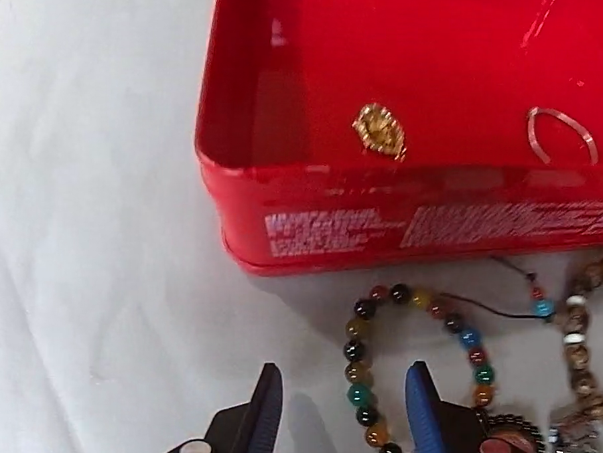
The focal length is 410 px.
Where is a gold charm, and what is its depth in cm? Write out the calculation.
Pixel: (382, 135)
Opposite edges: (356, 118), (405, 142)
Span in pixels = √((405 - 356)² + (142 - 118)²) = 55 px
Actual span ≈ 2.5 cm
Depth = focal length · actual span / span in pixels = 410 · 2.5 / 55 = 18.6 cm
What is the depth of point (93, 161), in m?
0.165
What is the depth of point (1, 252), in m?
0.143
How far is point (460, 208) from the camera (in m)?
0.119
